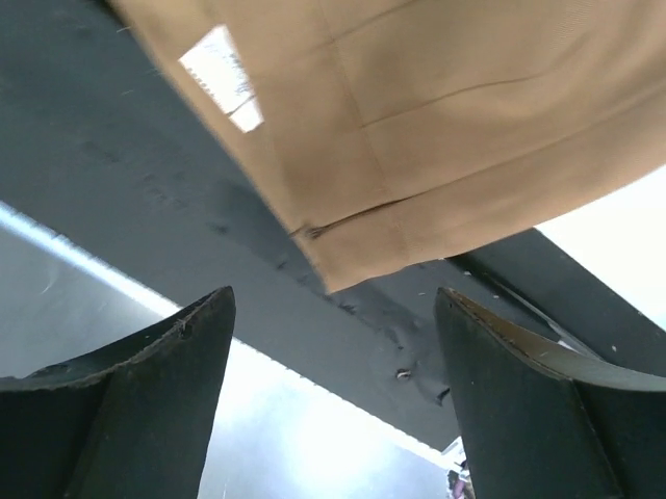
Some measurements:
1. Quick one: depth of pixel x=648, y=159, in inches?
Around 7.2 in.
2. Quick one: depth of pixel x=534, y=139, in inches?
Around 7.3 in.
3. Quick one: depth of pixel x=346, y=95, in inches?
Around 7.3 in.
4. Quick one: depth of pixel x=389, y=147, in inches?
Around 7.3 in.
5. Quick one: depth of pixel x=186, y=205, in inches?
Around 8.5 in.
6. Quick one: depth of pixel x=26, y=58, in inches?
Around 7.4 in.
